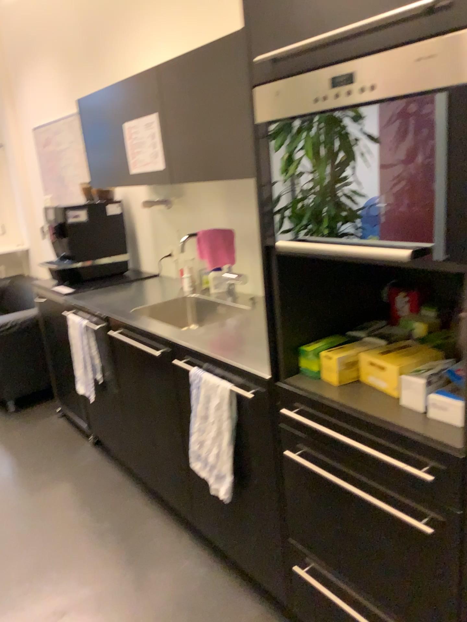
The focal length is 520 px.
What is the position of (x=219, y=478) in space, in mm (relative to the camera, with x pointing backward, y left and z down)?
(-1800, 47, 609)

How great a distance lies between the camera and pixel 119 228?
121 inches

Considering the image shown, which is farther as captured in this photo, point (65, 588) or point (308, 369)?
point (65, 588)

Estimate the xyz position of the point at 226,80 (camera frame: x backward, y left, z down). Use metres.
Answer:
(-1.72, 0.02, -0.75)

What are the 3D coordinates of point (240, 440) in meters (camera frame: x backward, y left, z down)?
(-1.69, -0.03, 0.44)

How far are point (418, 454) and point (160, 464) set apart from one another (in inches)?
58.0

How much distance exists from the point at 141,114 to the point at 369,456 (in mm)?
1712

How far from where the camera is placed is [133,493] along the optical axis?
8.05 feet

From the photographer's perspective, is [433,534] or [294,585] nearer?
[433,534]

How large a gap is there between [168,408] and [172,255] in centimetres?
115

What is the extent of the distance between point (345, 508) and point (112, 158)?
1905 mm

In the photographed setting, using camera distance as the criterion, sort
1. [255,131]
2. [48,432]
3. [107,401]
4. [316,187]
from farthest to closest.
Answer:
[48,432] > [107,401] > [255,131] > [316,187]

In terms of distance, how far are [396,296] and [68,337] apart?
68.4 inches

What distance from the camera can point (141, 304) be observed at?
2.44m

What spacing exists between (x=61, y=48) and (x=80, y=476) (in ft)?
9.56

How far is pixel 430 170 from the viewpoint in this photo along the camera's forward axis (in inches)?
36.9

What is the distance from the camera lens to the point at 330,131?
109 centimetres

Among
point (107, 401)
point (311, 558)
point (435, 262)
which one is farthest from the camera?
point (107, 401)

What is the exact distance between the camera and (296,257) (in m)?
1.36

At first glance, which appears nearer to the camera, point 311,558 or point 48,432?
point 311,558

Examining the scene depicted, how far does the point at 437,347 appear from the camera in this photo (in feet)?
4.18

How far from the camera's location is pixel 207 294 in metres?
2.57

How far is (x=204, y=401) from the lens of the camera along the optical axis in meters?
1.72
